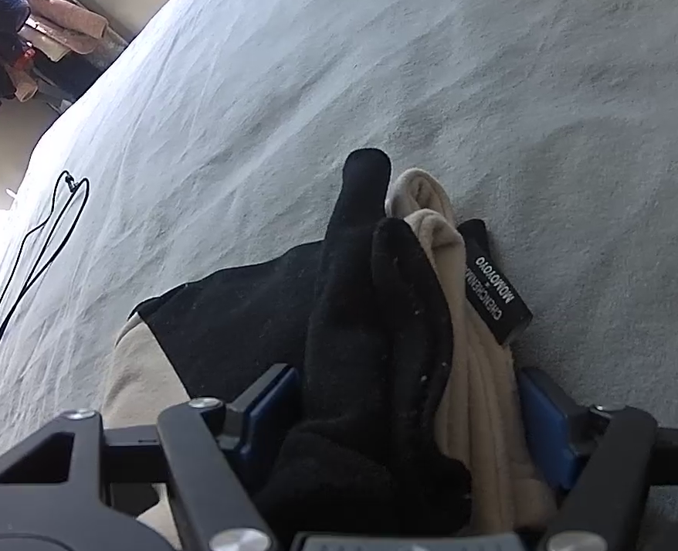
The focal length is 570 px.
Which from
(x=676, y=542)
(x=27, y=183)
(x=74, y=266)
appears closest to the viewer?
(x=676, y=542)

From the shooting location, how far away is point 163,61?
832mm

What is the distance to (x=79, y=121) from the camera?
1.297 meters

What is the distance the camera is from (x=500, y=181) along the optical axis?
0.636 feet

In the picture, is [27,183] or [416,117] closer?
[416,117]

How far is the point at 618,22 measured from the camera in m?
0.185

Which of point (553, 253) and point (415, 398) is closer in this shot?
point (415, 398)

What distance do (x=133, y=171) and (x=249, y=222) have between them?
0.336 meters

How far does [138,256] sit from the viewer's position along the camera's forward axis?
0.444 meters

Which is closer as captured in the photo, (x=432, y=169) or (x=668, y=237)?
(x=668, y=237)

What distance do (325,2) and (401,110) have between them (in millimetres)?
219

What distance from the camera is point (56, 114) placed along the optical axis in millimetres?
2515

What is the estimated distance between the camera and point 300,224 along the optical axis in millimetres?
281

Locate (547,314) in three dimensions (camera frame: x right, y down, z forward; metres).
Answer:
(0.059, 0.011, 0.156)

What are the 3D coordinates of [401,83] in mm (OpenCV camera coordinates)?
(30, -95, 273)

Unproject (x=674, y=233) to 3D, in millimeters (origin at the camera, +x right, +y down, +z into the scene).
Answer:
(90, -10, 136)

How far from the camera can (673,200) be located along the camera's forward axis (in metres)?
0.140

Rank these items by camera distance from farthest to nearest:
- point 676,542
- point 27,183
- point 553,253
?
1. point 27,183
2. point 553,253
3. point 676,542

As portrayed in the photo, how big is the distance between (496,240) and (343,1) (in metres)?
0.290

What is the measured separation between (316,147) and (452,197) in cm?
11.9

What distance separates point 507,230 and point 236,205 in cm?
20.5

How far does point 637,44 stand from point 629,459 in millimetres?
162

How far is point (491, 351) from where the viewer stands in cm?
13.5
